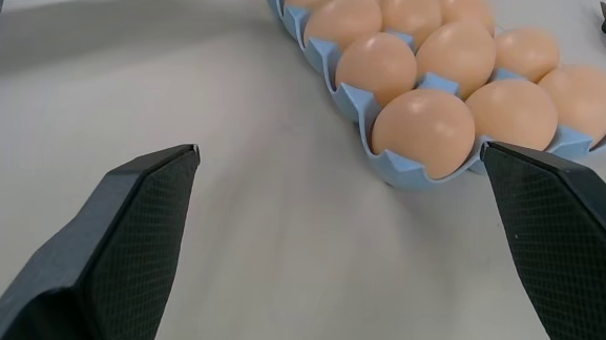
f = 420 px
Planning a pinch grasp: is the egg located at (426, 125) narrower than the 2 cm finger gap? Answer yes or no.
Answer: No.
